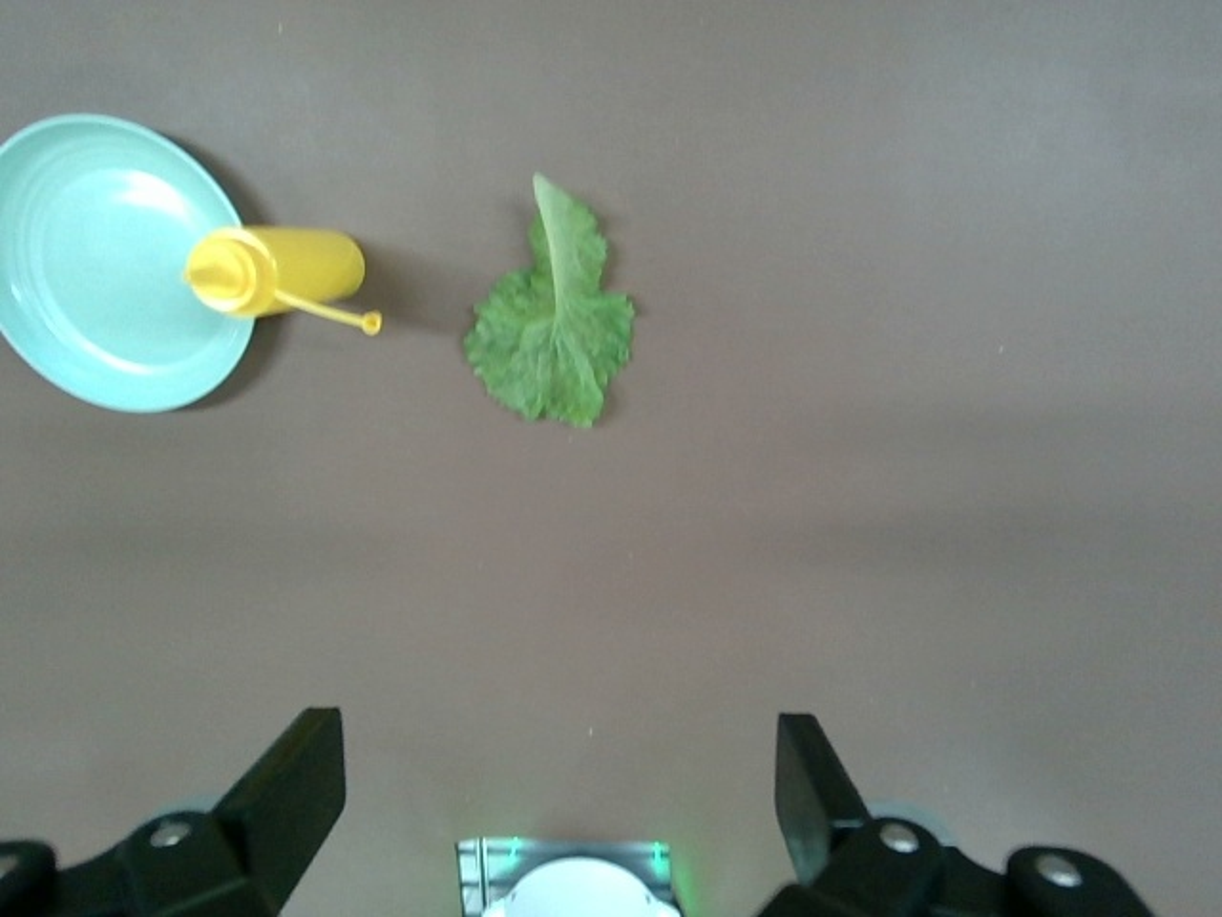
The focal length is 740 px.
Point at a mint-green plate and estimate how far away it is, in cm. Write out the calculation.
Location: (107, 209)
Endpoints: (126, 123), (126, 409)
Size in pixels = 409 − 123 = 286 px
Physical size ≈ 19.8 cm
Depth = focal length × physical size ÷ size in pixels = 740 × 19.8 ÷ 286 = 51.2 cm
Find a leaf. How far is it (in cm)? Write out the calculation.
Location: (548, 342)
Endpoints: (516, 412), (598, 231)
Size in pixels = √((598 − 516)² + (412 − 231)²) = 199 px
Physical size ≈ 14.3 cm
Depth = focal length × physical size ÷ size in pixels = 740 × 14.3 ÷ 199 = 53.2 cm
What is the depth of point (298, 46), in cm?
48.8
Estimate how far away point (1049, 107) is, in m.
0.486
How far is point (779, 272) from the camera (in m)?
0.522
